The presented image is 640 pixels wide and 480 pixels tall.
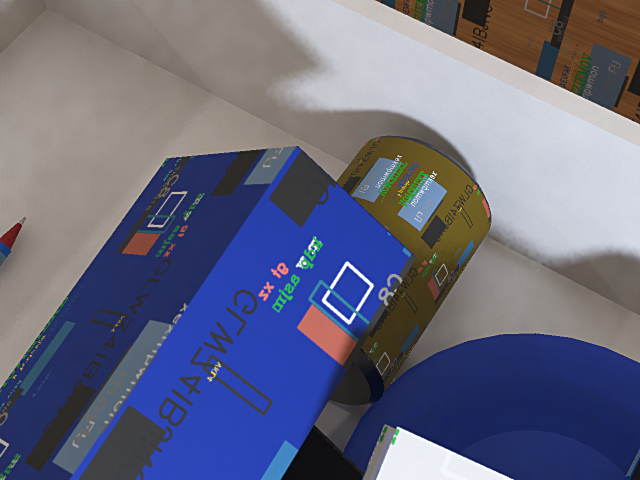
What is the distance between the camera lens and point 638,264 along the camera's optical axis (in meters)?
0.516

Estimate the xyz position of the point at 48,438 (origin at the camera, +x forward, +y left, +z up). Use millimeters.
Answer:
(369, 91, -67)

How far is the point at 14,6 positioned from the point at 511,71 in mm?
298

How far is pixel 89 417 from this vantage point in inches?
14.03

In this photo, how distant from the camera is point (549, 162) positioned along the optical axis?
0.496 m

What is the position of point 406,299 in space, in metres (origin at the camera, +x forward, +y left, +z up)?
(0.478, -0.038, -0.026)

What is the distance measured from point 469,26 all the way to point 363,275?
58.8 centimetres

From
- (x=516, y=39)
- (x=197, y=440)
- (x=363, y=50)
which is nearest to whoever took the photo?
(x=197, y=440)

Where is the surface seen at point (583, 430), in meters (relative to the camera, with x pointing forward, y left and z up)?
(0.508, -0.122, -0.088)

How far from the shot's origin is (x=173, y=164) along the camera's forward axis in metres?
0.458

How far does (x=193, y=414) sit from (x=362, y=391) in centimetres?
13.7

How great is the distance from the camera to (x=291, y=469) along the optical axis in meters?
0.472

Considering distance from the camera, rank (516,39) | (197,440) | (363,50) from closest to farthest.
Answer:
1. (197,440)
2. (363,50)
3. (516,39)

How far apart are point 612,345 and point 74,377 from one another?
10.82 inches

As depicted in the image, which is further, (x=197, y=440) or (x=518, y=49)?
(x=518, y=49)

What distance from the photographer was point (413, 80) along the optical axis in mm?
506

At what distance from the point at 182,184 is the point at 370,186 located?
0.099 metres

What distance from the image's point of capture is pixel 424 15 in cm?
95.7

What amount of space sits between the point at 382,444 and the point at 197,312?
74mm

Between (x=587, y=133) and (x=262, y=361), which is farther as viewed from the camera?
(x=587, y=133)

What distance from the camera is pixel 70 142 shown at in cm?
59.7

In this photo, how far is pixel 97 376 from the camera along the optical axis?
0.373 meters

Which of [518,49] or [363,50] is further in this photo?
[518,49]
